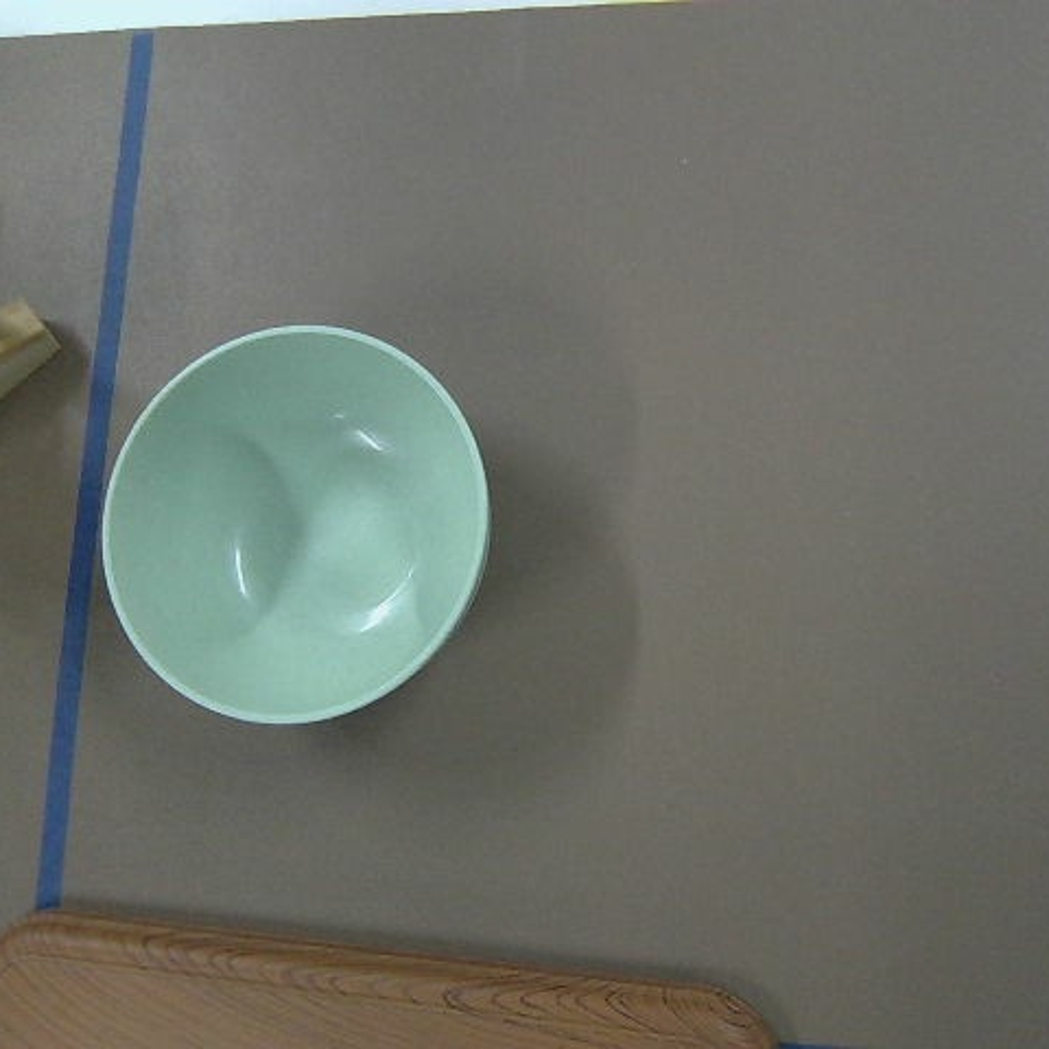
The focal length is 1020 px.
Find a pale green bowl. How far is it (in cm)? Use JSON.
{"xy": [296, 512], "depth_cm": 39.3}
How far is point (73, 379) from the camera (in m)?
0.421
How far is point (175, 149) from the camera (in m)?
0.433
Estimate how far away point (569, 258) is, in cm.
40.3
